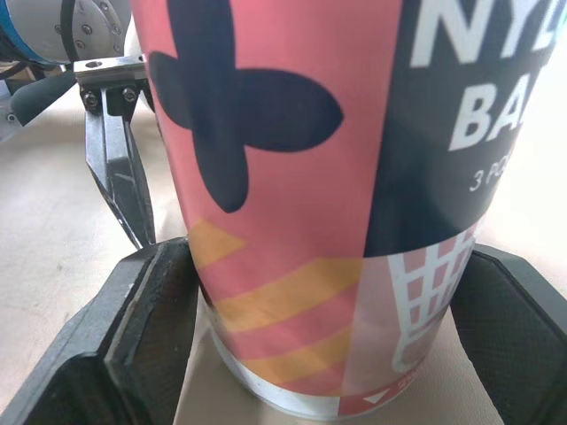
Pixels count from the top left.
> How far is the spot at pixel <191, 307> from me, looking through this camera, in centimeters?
8.3 centimeters or so.
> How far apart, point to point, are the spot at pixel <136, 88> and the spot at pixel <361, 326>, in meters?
It's about 0.127 meters.
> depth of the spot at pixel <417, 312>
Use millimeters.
Looks like 64 millimeters.
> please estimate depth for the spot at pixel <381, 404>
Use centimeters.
8.3 centimeters from the camera.
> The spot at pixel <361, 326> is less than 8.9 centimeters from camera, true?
yes
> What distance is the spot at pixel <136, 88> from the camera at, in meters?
Approximately 0.138 meters.
